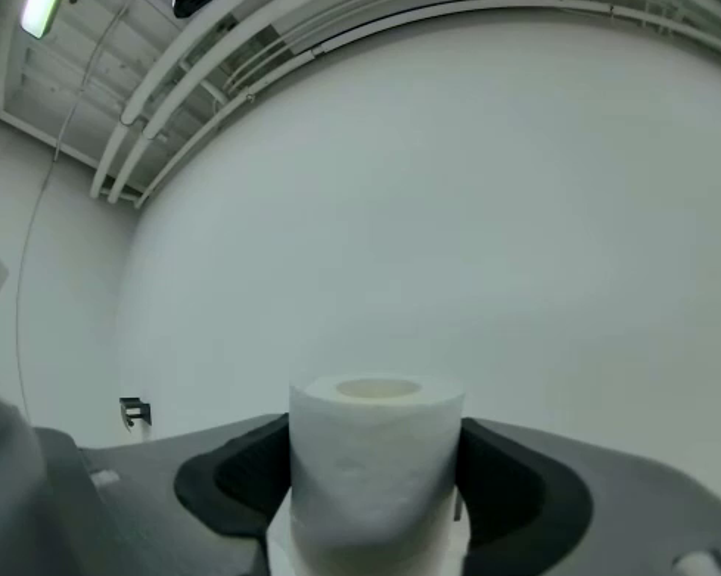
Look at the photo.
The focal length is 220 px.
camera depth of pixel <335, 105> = 614 mm
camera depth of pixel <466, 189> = 358 mm
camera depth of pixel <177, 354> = 600 mm
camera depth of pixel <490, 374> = 266 mm
